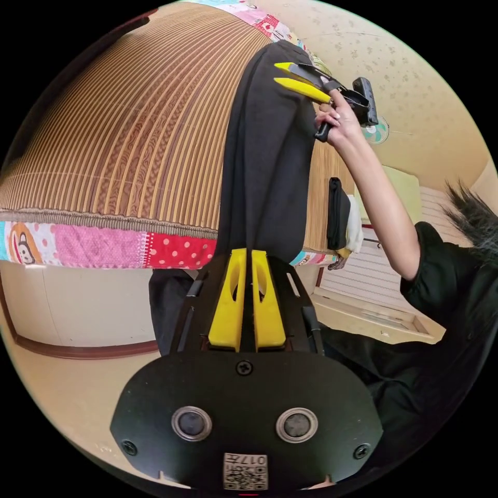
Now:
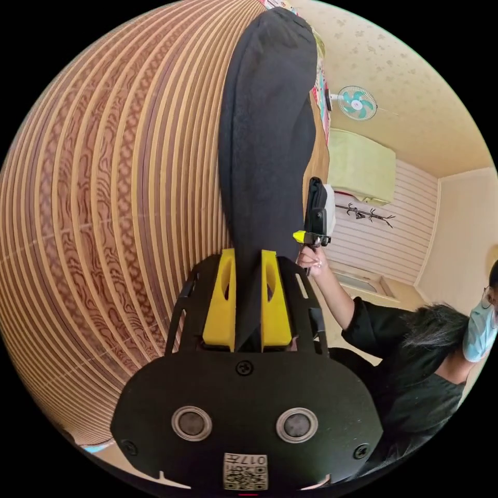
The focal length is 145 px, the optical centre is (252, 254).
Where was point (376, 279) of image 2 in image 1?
[409, 319]
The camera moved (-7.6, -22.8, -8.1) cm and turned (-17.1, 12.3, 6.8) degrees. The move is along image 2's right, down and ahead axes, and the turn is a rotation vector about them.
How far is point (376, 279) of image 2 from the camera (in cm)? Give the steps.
In image 1: (409, 319)
Lens distortion: too large to triangulate
Depth by eye ≈ 237.5 cm
